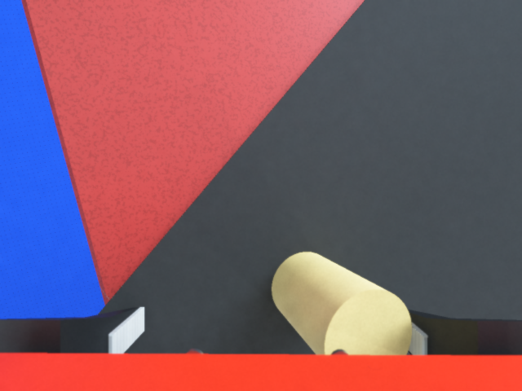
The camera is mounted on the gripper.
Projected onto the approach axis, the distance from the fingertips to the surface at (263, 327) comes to 0.8 inches.
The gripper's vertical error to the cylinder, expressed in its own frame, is 0.6 inches up.
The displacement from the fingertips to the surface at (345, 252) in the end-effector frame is 1.6 inches right, 0.9 inches up and 1.2 inches forward.
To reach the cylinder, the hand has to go right.
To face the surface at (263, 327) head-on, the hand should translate 0.1 inches left and 0.5 inches down.
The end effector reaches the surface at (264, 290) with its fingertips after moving 0.0 inches left, 0.2 inches up and 0.8 inches forward.
